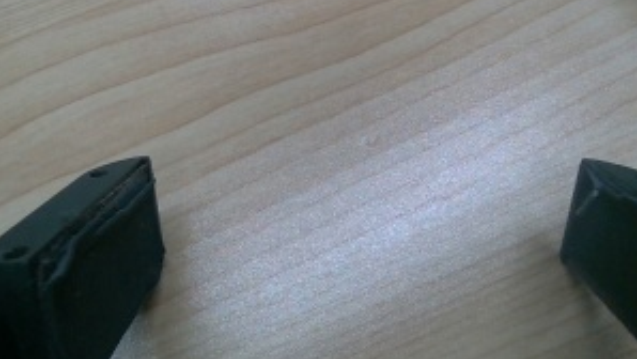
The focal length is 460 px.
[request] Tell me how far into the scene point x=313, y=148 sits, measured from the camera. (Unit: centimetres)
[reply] 11.5 cm.
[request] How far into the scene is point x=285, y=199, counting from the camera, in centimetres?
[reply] 11.0 cm.
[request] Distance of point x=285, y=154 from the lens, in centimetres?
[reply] 11.5 cm.
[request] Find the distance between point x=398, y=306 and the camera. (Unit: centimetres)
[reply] 10.0 cm.
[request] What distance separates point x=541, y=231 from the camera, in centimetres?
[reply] 10.7 cm.
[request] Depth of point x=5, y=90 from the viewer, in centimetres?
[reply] 12.2 cm.
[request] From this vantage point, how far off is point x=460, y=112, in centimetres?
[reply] 11.9 cm.
